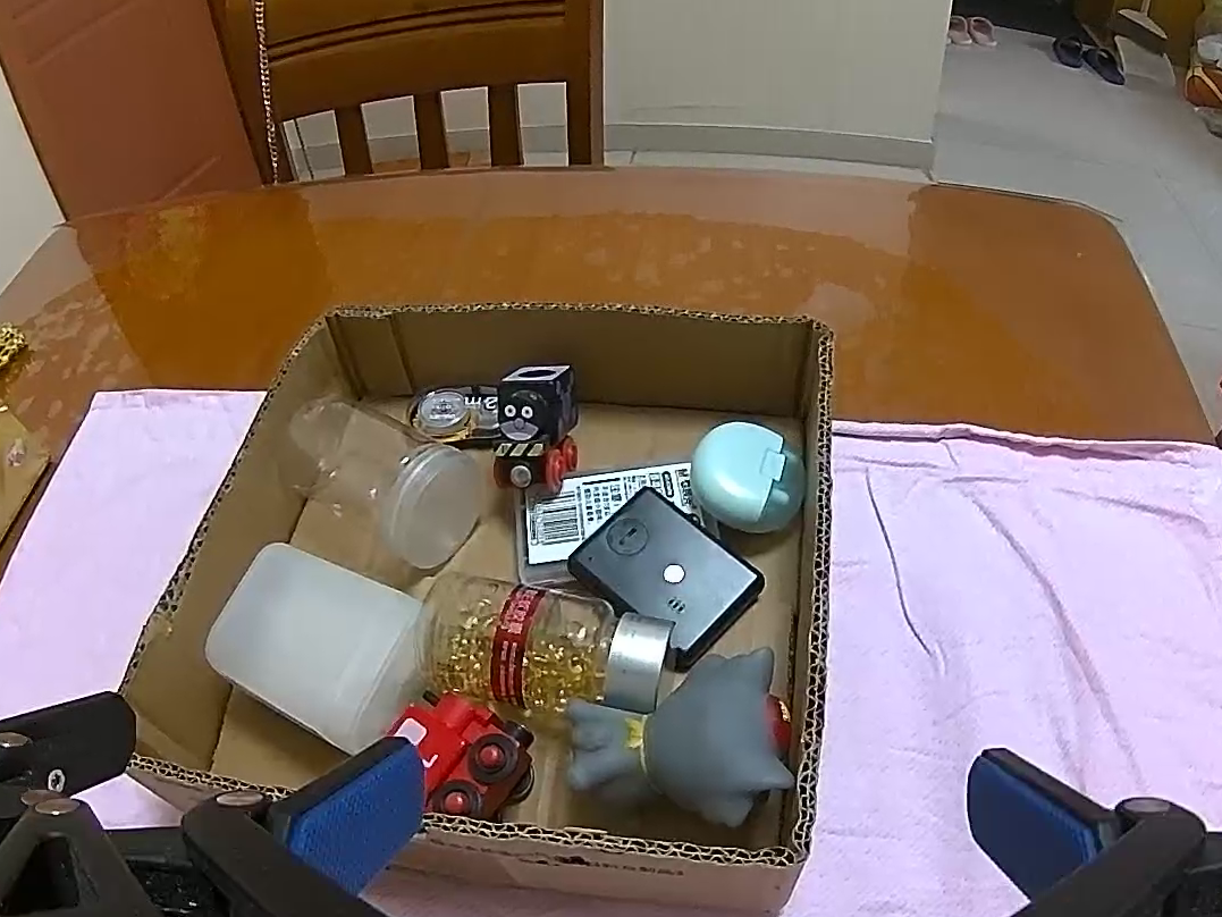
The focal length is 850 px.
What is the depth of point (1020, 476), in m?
0.409
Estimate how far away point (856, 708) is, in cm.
34.3
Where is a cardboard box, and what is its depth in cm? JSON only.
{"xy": [655, 372], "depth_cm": 40.7}
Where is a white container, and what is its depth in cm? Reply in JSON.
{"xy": [327, 645], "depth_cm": 29.3}
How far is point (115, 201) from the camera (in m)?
1.389
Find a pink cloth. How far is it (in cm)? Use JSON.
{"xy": [1114, 629], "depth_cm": 35.7}
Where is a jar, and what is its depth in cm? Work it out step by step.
Pixel: (534, 649)
Edge pixels: (530, 716), (553, 591)
Size in pixels = √((553 - 530)² + (716 - 591)²) = 127 px
Actual size ≈ 4.6 cm
Distance = focal length · actual size / size in pixels = 850 · 4.6 / 127 = 30.8 cm
